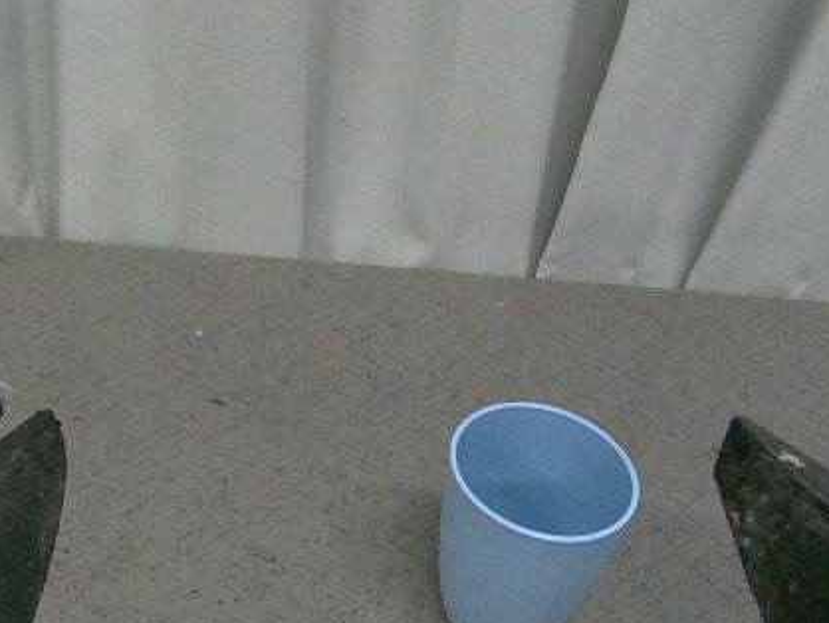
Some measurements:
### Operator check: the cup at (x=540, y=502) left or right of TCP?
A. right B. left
A

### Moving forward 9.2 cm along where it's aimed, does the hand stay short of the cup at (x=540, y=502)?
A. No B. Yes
B

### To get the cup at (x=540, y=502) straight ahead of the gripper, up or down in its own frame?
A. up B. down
B

